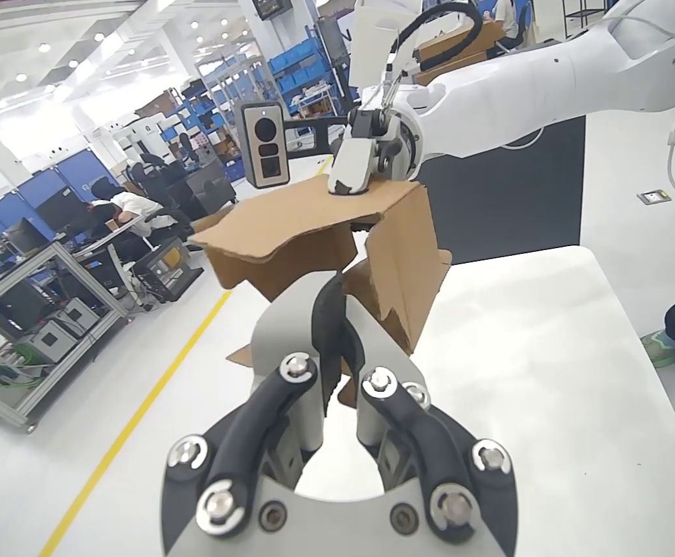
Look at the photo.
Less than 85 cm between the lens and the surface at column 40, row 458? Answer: No
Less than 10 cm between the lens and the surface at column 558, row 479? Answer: No
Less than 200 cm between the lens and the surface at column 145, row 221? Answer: No
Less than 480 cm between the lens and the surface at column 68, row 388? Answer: Yes
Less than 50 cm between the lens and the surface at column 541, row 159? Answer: No
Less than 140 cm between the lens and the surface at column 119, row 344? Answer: No
